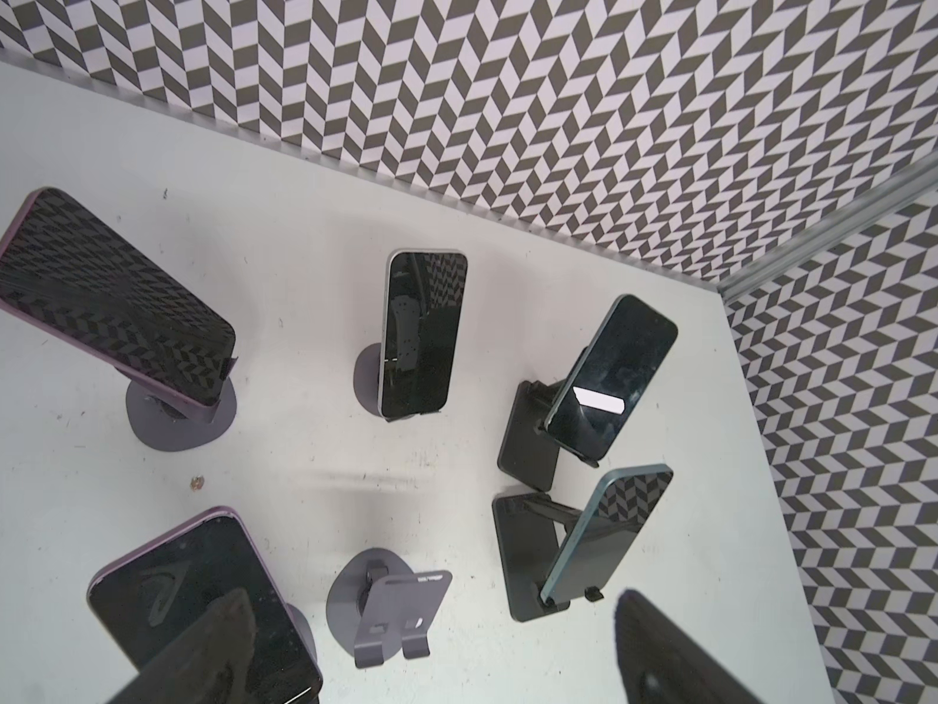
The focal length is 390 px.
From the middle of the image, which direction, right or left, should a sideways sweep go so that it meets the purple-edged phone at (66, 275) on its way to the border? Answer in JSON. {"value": "left"}
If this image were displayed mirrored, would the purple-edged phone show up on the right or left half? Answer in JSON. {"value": "right"}
